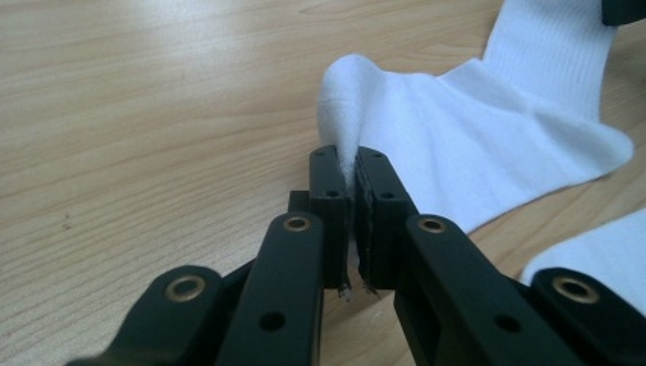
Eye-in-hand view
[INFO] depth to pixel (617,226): 152 millimetres
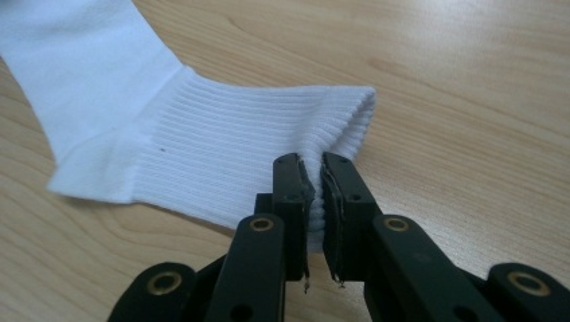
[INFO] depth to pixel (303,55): 166 millimetres
